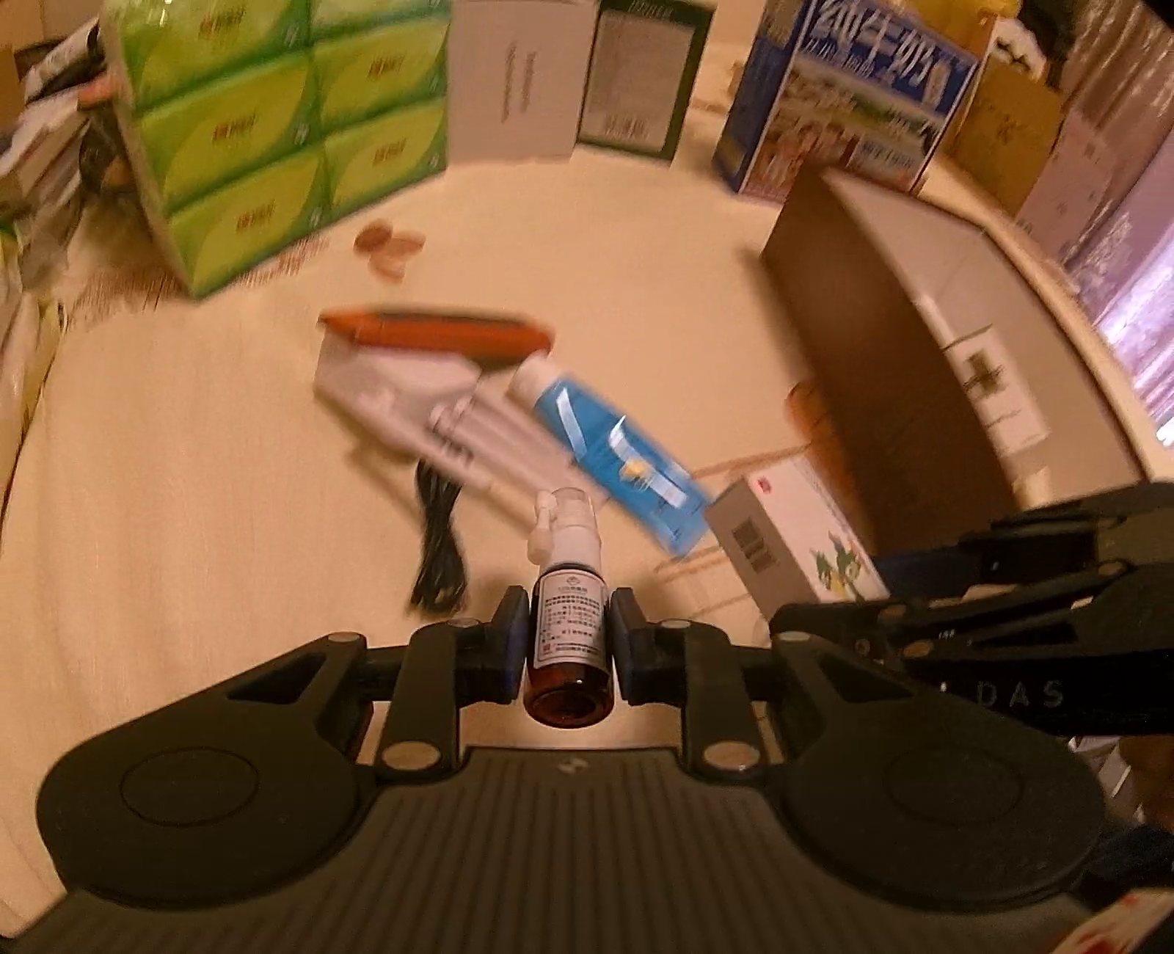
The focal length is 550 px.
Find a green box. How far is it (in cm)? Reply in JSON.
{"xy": [385, 153], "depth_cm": 39.5}
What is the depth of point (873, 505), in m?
0.31
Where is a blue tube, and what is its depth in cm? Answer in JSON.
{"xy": [654, 488], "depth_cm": 30.2}
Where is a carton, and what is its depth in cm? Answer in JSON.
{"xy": [250, 117], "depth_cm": 27.2}
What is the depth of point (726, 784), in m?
0.06
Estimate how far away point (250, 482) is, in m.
0.27
